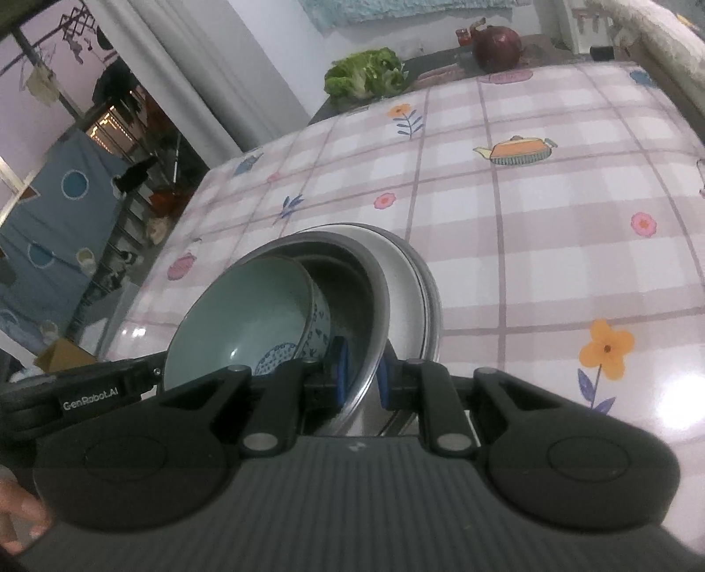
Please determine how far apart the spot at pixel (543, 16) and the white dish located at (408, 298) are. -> approx. 206.0 centimetres
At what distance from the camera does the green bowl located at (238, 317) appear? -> approx. 19.9 centimetres
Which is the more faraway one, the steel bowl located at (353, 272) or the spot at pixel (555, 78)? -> the spot at pixel (555, 78)
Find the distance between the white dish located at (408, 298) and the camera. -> approx. 15.1 centimetres
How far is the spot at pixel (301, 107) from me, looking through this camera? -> approx. 164.5 centimetres
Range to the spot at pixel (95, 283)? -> approx. 183.9 centimetres
